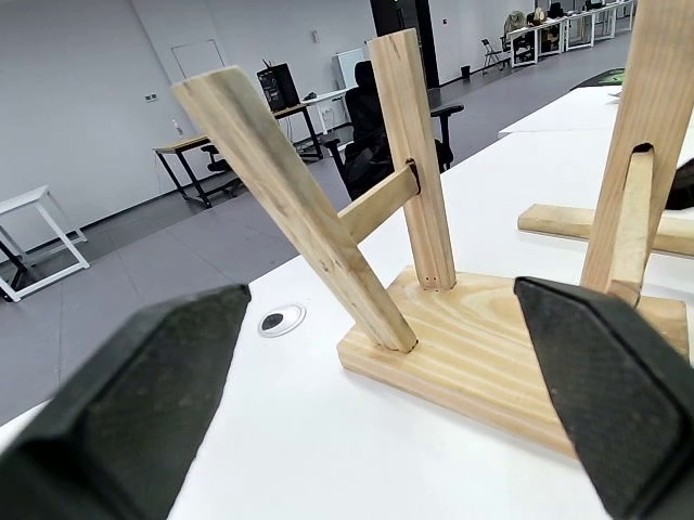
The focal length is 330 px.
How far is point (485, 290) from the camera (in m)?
0.298
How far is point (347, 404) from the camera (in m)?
0.275
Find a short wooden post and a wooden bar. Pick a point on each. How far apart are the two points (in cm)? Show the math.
Short wooden post: pixel (220, 98), depth ≈ 14.7 cm
Wooden bar: pixel (386, 197), depth ≈ 24.2 cm
Offset in the image plane ≈ 8.6 cm
Depth offset = 24.2 - 14.7 = 9.5 cm
Distance = √(offset in the image plane² + depth offset²) = √(8.6² + 9.5²) = 12.8 cm
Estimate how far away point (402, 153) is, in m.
0.260
